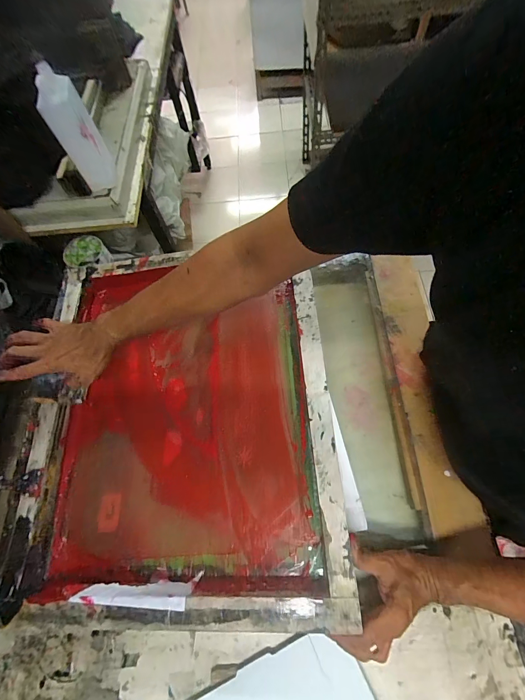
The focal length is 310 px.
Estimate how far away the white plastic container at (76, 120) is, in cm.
67.2
